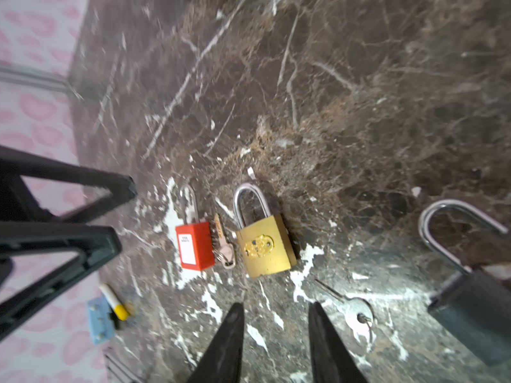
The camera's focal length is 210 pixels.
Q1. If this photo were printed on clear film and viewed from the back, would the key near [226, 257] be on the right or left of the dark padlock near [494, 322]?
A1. Right.

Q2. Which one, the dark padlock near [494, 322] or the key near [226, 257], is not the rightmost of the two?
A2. The key.

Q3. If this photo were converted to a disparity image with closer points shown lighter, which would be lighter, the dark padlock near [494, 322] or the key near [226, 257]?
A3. The dark padlock.

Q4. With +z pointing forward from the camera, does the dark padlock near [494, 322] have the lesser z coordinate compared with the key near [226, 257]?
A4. Yes.

